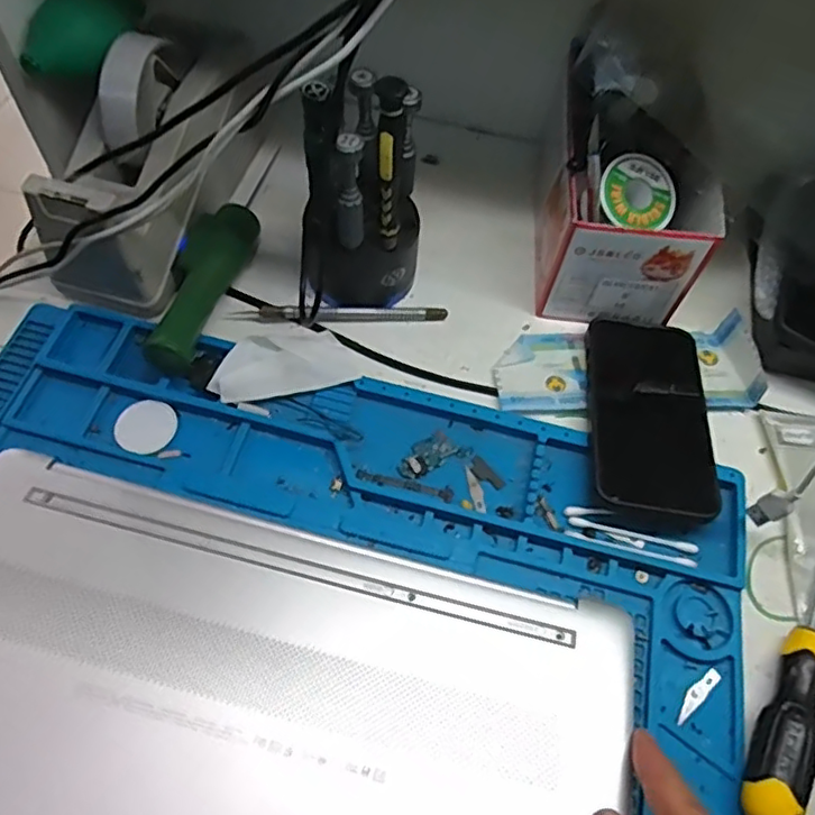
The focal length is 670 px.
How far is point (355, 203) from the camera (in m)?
0.383
